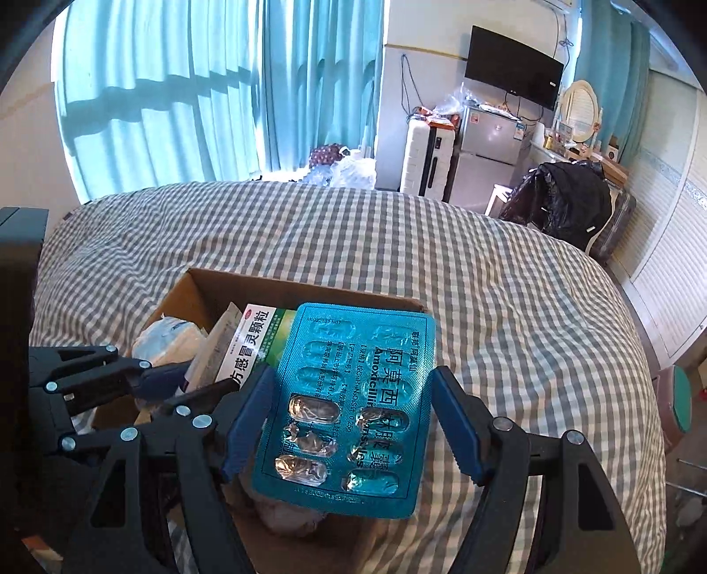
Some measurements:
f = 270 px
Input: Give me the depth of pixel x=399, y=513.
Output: About 0.079 meters
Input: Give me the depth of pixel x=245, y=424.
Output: About 0.077 meters
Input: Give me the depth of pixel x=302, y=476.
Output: About 0.090 meters
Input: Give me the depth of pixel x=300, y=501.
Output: About 0.084 meters
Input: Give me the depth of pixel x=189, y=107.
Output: About 0.946 meters
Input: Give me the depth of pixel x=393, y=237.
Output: About 0.388 meters
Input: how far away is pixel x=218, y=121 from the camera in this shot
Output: About 1.237 meters
